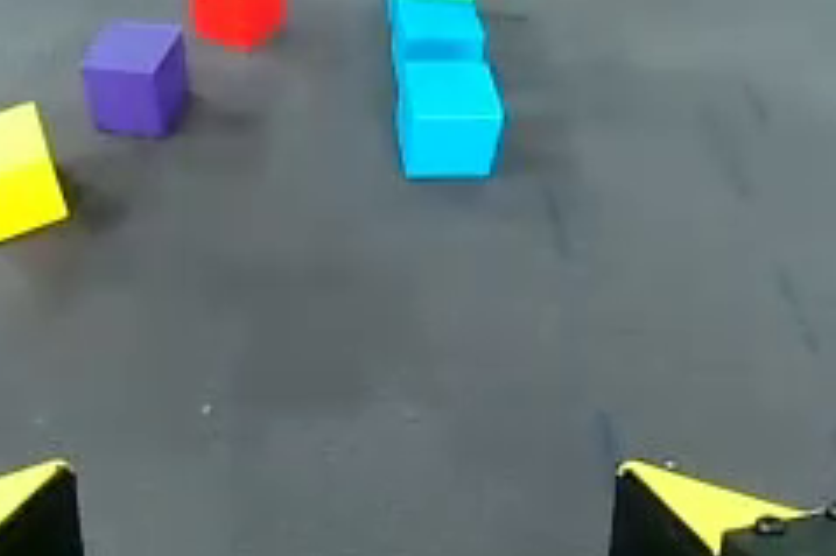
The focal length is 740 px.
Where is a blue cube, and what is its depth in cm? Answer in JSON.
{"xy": [445, 99], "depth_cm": 24.2}
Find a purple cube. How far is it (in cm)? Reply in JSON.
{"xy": [134, 64], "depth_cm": 24.4}
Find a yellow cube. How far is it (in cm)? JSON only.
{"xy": [5, 155], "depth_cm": 21.2}
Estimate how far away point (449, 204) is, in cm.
25.0
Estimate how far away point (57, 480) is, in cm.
9.5
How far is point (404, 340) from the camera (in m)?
0.21
